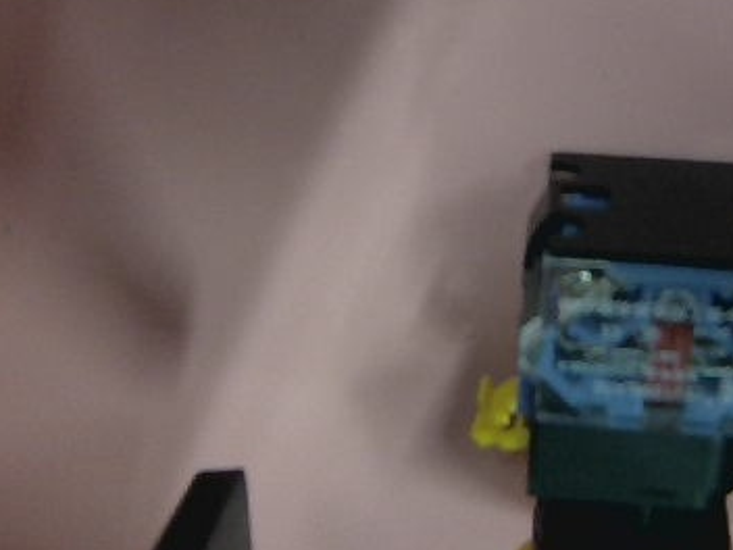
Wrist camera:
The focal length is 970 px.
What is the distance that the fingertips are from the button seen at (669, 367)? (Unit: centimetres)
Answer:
Approximately 5.4 centimetres.
